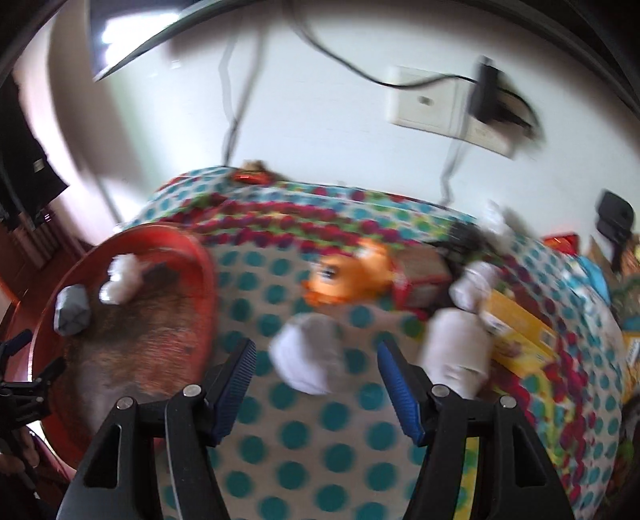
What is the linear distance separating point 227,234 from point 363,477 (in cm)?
31.3

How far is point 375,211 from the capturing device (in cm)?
33.1

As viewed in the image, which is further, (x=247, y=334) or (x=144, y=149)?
(x=144, y=149)

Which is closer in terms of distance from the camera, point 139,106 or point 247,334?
point 247,334

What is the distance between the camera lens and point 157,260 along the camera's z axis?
0.289 metres

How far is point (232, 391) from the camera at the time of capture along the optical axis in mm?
80

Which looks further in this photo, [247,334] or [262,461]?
[247,334]

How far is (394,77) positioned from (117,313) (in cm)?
45.6

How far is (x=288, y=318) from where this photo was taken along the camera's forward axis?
9.00 inches

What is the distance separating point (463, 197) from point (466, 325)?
239 millimetres

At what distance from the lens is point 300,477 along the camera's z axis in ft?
0.449

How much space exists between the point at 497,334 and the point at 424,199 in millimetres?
245

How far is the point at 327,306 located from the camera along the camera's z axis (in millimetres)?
236

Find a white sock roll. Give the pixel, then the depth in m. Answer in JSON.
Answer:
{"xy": [310, 355], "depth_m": 0.154}

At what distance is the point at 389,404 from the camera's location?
172 millimetres

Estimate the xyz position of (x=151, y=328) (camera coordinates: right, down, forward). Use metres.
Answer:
(-0.181, 0.057, 0.222)

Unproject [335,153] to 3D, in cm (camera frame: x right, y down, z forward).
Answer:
(3.0, -18.6, 33.7)

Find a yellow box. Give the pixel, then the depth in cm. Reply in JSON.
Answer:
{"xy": [520, 328], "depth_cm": 14.9}

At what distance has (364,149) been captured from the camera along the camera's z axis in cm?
31.7
